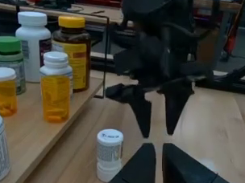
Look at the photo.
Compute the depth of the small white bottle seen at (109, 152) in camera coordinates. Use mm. 336mm
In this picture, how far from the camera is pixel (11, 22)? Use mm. 2661mm
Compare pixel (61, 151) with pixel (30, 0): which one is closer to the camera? pixel (61, 151)
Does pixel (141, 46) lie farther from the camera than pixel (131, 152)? nope
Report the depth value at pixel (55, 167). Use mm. 376mm
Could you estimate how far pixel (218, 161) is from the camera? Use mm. 417mm
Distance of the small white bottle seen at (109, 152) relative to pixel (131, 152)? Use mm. 95mm
